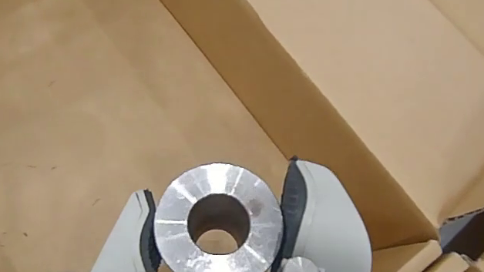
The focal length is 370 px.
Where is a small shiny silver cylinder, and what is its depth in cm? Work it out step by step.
Pixel: (217, 194)
Endpoints: (174, 271), (264, 181)
Span in the image = √((264 − 174)² + (271 − 181)²) = 127 px
True span ≈ 3.8 cm
Depth = focal length × true span / span in the image = 370 × 3.8 / 127 = 11.1 cm
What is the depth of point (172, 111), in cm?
22.8
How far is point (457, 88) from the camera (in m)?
0.228
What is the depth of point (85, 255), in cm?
20.3
